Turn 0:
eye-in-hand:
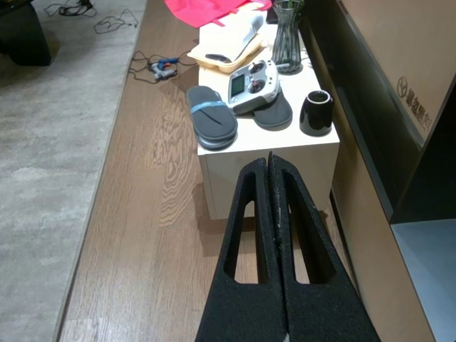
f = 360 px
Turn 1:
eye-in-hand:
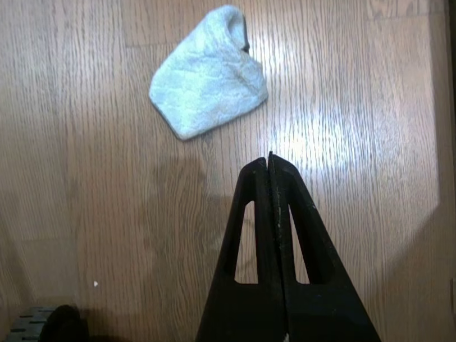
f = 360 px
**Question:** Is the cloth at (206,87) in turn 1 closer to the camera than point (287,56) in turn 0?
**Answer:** yes

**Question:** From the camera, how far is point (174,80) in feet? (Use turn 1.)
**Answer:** 1.8 ft

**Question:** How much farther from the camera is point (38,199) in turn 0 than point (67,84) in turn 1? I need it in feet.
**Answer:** 2.7 ft

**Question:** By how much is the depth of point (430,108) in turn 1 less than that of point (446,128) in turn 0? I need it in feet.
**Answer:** 0.3 ft

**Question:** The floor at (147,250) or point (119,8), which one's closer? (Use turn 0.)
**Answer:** the floor at (147,250)

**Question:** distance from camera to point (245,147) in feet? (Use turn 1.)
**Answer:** 1.9 ft

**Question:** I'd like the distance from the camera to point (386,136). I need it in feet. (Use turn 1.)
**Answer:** 1.8 ft

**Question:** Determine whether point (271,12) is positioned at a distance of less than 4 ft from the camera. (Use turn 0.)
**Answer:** no

